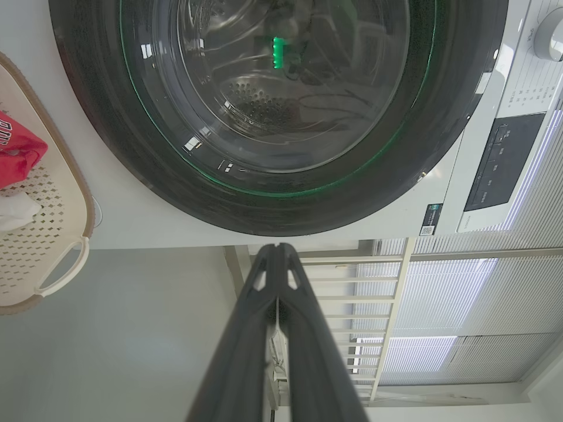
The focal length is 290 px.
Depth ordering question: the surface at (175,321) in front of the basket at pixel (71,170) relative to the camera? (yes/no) No.
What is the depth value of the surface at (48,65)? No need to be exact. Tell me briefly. The surface at (48,65) sits about 36 cm away.
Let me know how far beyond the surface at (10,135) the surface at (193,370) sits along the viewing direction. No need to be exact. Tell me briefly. 88 cm more distance.
